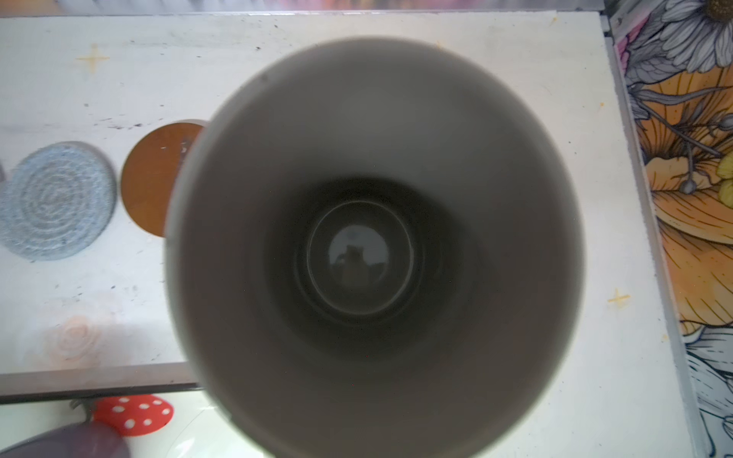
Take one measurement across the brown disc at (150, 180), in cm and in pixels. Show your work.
Actual span ~ 9.7 cm
Edges: (135, 222), (171, 124)
Span in pixels = sqrt((171 - 135)**2 + (222 - 124)**2) = 104 px
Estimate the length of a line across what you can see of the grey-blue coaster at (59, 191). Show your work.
Actual span ~ 10.9 cm
Edges: (58, 143), (58, 258)
Span in pixels = 258 - 143 = 115 px
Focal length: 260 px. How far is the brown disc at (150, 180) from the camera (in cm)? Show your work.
Depth = focal length * actual span / span in pixels = 260 * 9.7 / 104 = 24.2 cm
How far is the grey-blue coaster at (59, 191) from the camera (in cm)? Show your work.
Depth = focal length * actual span / span in pixels = 260 * 10.9 / 115 = 24.6 cm
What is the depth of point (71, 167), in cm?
25.2
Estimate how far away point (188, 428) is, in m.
0.222
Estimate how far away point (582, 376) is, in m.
0.245
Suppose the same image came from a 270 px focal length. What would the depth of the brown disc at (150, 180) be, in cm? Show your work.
Depth = focal length * actual span / span in pixels = 270 * 9.7 / 104 = 25.2 cm
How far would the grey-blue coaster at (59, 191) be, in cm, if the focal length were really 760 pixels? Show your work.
Depth = focal length * actual span / span in pixels = 760 * 10.9 / 115 = 72.0 cm
